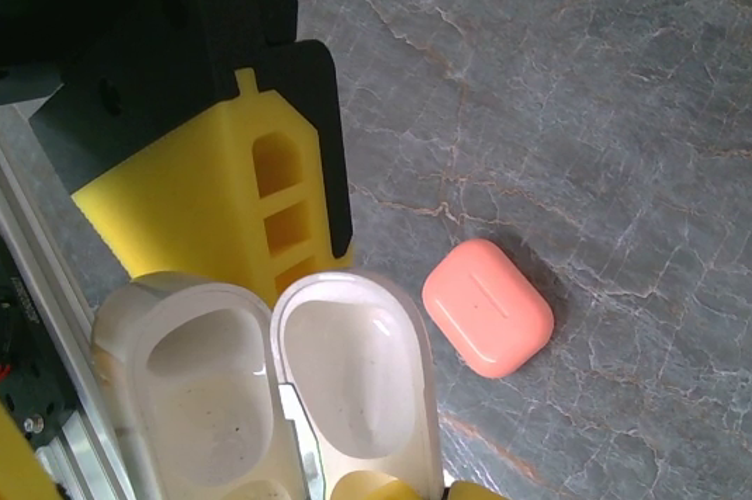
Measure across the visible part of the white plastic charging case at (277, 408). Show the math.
Real size ≈ 4.4 cm
Edges: (124, 457), (430, 360)
Size in pixels = √((430 − 124)² + (457 − 360)²) = 321 px
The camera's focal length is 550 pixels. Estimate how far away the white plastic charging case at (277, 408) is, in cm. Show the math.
Distance = focal length × real size / size in pixels = 550 × 4.4 / 321 = 7.5 cm
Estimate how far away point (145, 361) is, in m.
0.072
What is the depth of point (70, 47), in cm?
9.2
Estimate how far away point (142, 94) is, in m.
0.090
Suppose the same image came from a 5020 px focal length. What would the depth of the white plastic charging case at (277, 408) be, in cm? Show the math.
Distance = focal length × real size / size in pixels = 5020 × 4.4 / 321 = 68.8 cm
